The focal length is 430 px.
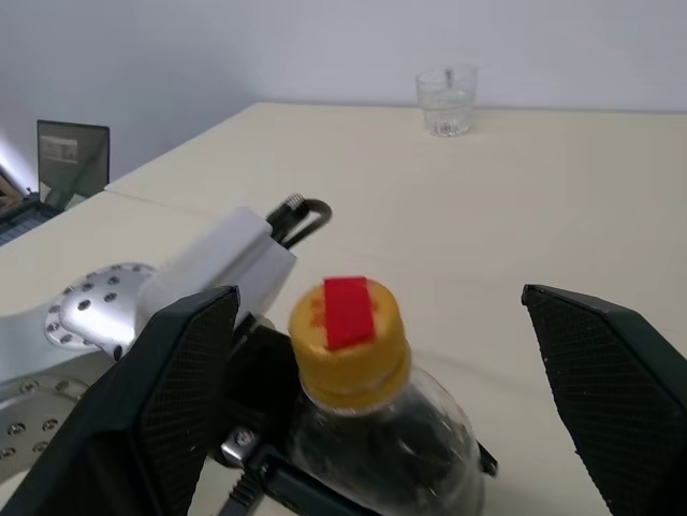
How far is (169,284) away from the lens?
4.57 inches

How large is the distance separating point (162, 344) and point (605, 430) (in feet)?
0.253

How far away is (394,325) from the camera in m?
0.103

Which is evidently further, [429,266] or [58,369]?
[429,266]

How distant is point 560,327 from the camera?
88mm

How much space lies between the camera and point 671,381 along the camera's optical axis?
0.201ft

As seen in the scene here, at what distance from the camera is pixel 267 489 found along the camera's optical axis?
136mm

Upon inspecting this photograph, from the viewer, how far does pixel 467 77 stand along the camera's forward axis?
1.870 feet

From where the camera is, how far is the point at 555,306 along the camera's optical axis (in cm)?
9.0

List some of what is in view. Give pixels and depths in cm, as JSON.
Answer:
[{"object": "yellow cap", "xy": [352, 374], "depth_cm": 10.0}]

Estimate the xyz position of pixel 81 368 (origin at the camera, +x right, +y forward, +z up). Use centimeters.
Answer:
(-11.0, 18.0, -4.7)

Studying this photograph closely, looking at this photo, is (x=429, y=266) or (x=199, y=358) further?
(x=429, y=266)

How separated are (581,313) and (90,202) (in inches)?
29.19

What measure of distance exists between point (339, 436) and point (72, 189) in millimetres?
1053

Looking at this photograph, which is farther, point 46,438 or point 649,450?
point 46,438

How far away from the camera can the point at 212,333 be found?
0.277 feet

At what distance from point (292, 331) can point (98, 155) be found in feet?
3.204

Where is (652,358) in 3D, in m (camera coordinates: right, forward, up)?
(0.050, 0.065, -0.016)
